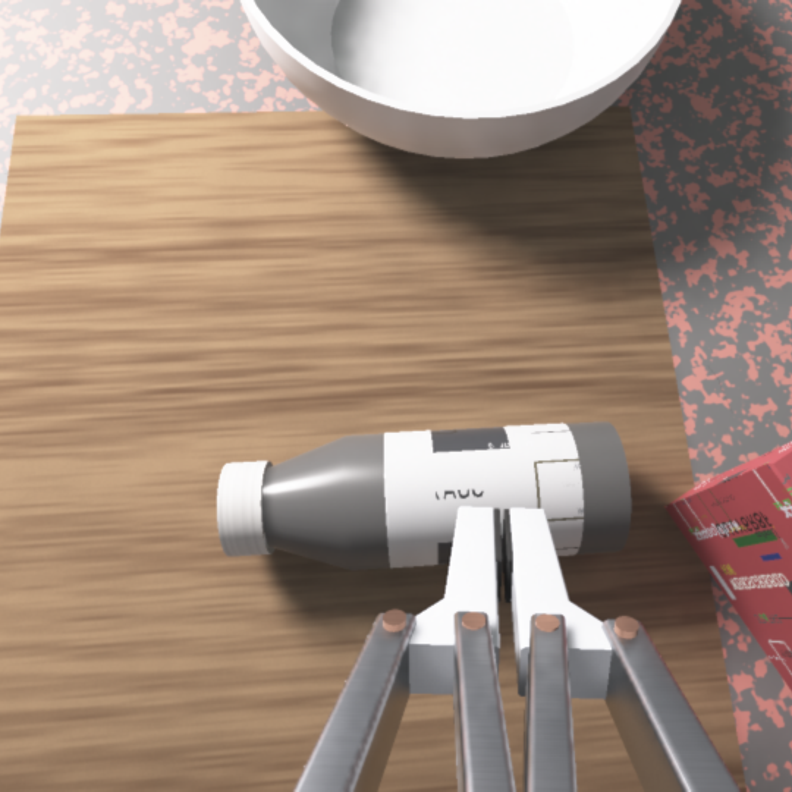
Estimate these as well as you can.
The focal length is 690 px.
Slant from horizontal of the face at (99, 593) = 0 deg
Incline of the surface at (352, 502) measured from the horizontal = 9 deg
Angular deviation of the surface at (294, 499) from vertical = 70 deg
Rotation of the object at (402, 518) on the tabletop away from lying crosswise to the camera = 2 deg
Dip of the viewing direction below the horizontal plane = 73 deg
